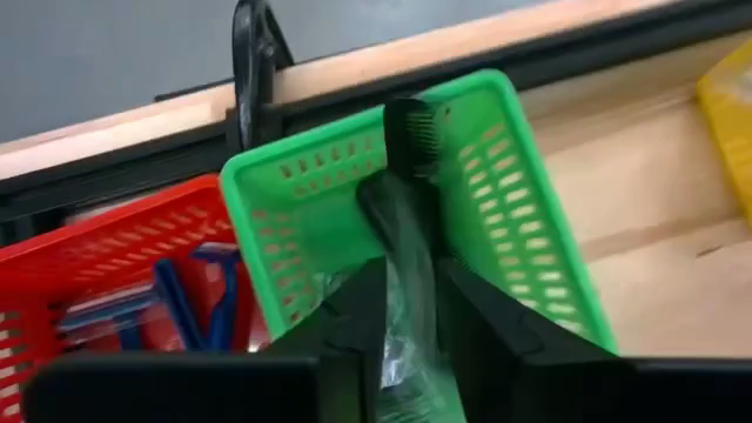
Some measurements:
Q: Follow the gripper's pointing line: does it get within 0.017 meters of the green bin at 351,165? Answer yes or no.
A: no
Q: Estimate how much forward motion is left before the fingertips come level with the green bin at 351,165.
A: 6.9 centimeters
